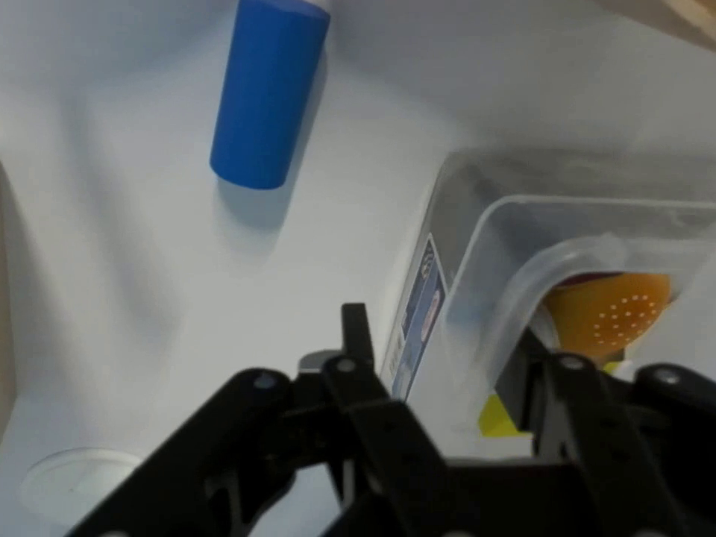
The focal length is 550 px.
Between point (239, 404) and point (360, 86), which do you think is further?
point (360, 86)

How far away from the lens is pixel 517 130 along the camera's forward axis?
0.793 feet

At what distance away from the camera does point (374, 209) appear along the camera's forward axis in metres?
0.251

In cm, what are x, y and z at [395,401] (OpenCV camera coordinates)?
(0.7, 2.6, 10.5)

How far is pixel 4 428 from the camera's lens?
264 mm

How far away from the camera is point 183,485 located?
8.7 cm

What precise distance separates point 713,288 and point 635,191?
4.64 inches

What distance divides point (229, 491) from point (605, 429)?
0.067 meters

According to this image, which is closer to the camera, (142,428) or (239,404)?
(239,404)

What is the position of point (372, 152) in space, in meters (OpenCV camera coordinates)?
(0.006, -0.049, 0.234)

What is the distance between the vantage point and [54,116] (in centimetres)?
20.0

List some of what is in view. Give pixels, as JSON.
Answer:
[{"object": "clear container", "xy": [452, 216]}]

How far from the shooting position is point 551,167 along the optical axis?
253 millimetres

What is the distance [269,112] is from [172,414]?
7.75 inches

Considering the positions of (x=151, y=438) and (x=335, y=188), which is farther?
(x=151, y=438)

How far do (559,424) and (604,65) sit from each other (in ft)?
0.591

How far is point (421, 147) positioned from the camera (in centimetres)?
23.7

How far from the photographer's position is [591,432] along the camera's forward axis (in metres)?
0.096
